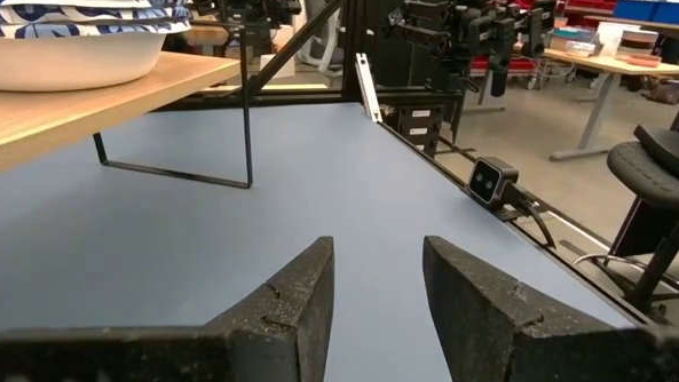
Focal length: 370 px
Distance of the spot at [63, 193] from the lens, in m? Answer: Somewhere near 0.422 m.
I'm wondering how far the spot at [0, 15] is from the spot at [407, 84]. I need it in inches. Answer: About 31.3 in.
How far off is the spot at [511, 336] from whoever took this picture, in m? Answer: 0.060 m or so.
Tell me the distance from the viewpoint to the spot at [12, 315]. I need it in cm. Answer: Maybe 27.0 cm.
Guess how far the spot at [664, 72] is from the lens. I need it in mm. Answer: The spot at [664, 72] sits about 1782 mm away.
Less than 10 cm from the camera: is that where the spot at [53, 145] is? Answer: No.
